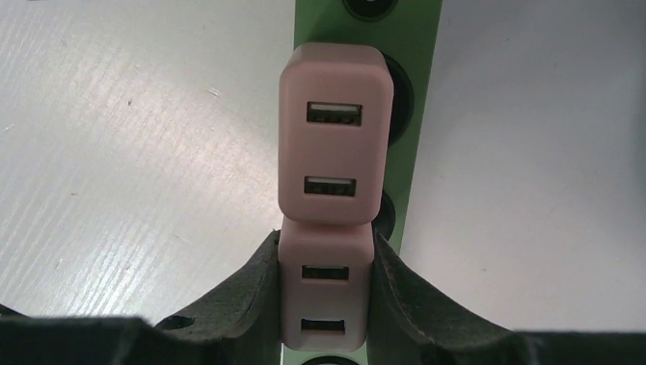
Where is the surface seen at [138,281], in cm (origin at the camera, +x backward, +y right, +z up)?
(-18.6, -8.3, -4.5)

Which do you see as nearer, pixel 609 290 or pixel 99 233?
pixel 99 233

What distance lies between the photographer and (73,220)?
0.17 m

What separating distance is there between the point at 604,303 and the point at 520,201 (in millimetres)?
82

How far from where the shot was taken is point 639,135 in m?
0.17

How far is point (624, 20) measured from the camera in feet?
0.48

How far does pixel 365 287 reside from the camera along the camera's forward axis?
113mm

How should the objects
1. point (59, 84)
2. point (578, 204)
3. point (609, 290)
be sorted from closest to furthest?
1. point (59, 84)
2. point (578, 204)
3. point (609, 290)

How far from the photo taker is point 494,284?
199mm

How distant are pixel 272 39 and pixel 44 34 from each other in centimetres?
8.0

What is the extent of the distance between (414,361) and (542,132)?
14.0cm

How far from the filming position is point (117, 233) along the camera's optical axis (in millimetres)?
174

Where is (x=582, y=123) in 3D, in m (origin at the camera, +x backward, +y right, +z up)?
(-0.163, 0.104, 0.023)

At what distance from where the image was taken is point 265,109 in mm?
160

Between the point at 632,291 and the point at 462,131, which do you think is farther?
the point at 632,291

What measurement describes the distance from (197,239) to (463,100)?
12.3 centimetres

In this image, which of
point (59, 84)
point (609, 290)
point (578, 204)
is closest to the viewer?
point (59, 84)

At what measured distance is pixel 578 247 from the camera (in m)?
0.19

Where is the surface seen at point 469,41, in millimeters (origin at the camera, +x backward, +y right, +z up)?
(-149, 53, 51)

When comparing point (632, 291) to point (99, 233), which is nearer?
point (99, 233)

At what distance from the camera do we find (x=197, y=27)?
14.7 centimetres

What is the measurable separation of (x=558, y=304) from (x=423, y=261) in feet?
0.25
